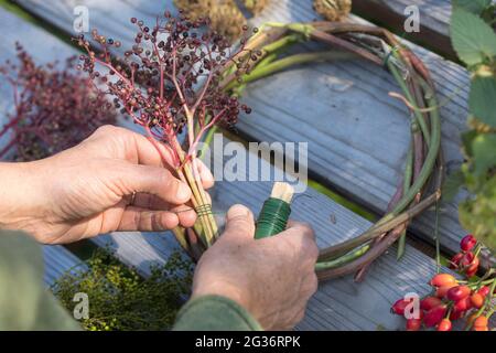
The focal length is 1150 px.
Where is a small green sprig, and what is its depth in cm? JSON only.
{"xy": [127, 292], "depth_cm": 103.0}
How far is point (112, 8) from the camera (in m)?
1.200
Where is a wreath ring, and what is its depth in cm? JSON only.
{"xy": [411, 96], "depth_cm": 104.6}
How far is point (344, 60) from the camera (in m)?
1.120
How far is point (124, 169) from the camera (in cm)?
97.9
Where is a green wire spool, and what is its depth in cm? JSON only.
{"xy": [275, 211], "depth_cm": 98.3}
